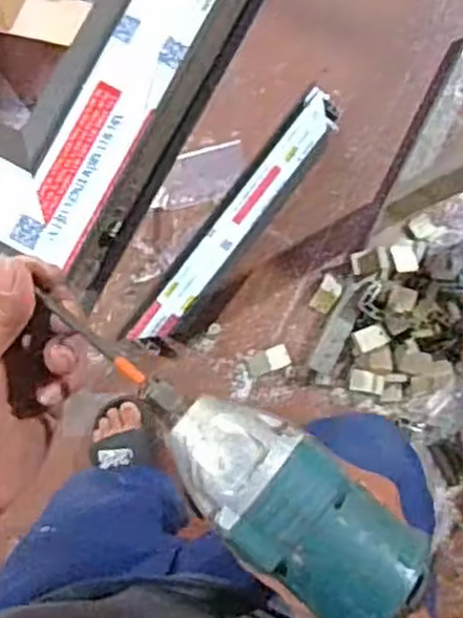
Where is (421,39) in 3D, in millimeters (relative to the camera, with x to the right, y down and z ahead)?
(327, -466, 1368)

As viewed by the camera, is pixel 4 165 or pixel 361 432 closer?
pixel 4 165

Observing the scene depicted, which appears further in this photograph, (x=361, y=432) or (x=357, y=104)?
(x=357, y=104)

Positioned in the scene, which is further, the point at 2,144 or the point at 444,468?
the point at 444,468

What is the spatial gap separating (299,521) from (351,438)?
51.2 cm

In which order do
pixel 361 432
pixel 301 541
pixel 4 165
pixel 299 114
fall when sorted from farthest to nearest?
1. pixel 299 114
2. pixel 361 432
3. pixel 4 165
4. pixel 301 541

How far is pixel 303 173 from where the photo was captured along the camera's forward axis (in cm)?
138.2

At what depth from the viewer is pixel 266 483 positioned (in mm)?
342

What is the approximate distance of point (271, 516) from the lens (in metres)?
0.340

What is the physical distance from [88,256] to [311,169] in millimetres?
916

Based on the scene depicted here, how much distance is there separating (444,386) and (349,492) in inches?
41.98

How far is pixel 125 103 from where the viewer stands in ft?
1.601

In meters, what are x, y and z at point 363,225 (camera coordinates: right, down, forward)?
(0.229, -0.148, 1.390)

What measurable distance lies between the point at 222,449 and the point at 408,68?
1.175 metres

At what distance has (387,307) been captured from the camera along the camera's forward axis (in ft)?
4.347

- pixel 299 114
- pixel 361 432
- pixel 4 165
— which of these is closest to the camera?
pixel 4 165

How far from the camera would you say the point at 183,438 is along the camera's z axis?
358 millimetres

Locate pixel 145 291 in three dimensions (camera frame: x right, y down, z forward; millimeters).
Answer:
(-149, -32, 1360)

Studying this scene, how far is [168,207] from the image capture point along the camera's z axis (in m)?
1.378

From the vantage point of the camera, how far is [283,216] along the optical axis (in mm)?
1379

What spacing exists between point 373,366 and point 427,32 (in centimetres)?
58.2

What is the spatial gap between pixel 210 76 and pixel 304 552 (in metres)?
0.322

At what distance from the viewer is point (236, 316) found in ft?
4.532
